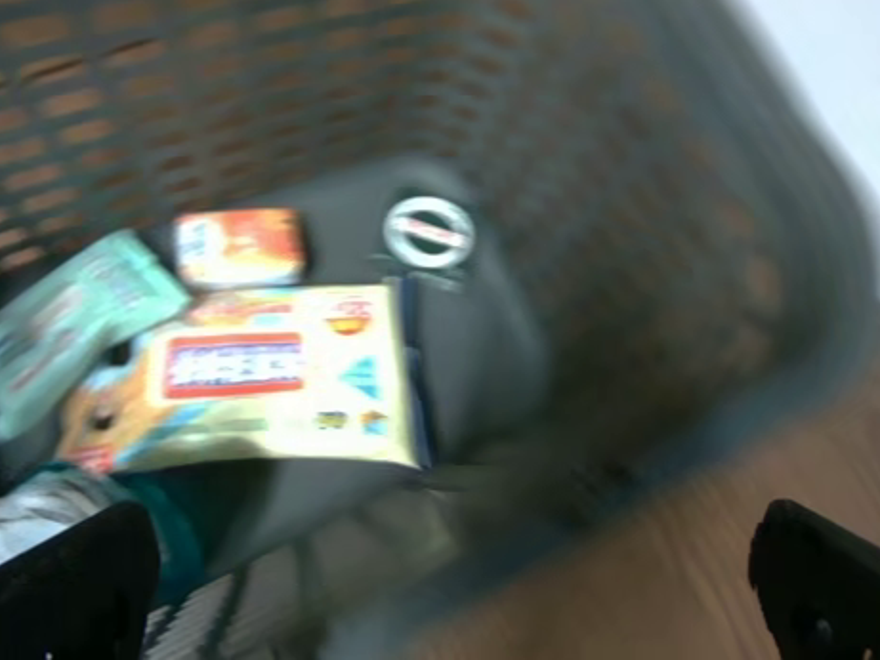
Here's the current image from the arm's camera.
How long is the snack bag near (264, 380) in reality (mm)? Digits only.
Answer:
191
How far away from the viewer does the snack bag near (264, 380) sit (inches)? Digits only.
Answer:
14.8
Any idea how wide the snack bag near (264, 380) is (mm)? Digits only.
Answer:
106
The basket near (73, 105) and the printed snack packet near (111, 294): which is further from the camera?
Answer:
printed snack packet
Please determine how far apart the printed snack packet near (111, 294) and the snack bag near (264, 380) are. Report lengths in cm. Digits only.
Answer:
10.3
